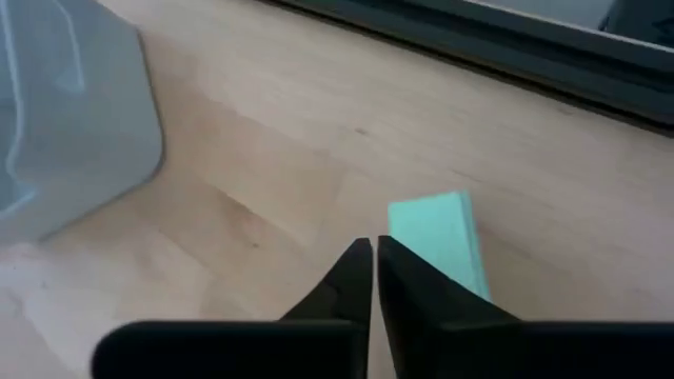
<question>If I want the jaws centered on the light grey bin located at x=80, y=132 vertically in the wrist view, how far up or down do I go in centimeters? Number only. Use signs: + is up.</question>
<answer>+2.4</answer>
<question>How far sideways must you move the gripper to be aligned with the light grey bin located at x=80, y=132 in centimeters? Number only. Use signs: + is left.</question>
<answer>+14.4</answer>
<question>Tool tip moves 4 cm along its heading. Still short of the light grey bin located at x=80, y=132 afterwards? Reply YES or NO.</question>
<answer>YES</answer>
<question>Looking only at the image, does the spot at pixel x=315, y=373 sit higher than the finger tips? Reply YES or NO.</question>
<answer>NO</answer>
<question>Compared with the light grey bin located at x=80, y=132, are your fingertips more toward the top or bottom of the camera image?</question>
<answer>bottom</answer>
